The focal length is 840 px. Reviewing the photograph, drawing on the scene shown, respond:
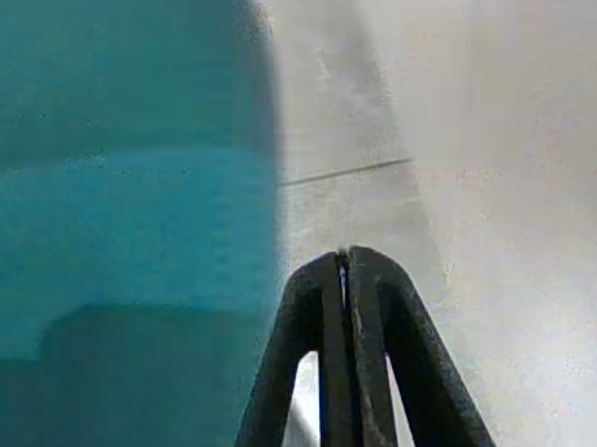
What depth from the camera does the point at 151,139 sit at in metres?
0.242

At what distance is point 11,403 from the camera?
0.660 feet

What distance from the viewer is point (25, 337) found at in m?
0.210

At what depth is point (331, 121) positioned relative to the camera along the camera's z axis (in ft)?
3.349
